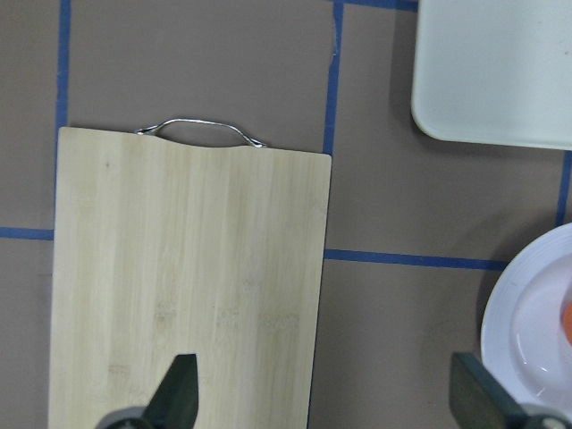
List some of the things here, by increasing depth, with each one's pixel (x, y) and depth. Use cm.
1. wooden cutting board: [164, 249], 37.9 cm
2. white plastic tray: [493, 71], 39.4 cm
3. white plate: [525, 346], 41.4 cm

